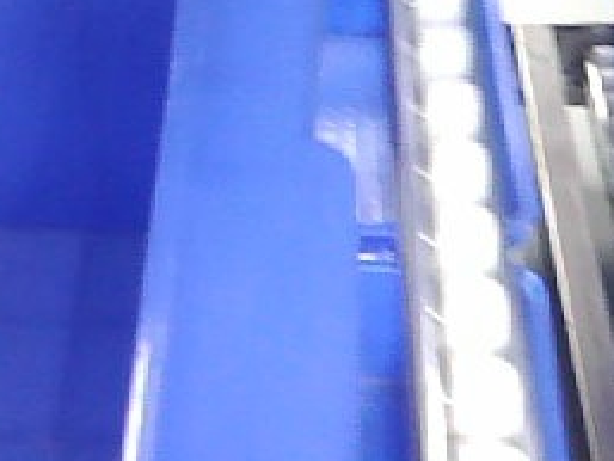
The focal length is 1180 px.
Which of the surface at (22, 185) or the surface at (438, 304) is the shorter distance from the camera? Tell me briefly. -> Going with the surface at (22, 185).
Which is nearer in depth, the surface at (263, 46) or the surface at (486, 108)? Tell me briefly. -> The surface at (263, 46) is closer to the camera.
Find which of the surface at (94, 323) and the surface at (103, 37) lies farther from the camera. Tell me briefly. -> The surface at (94, 323) is further away.
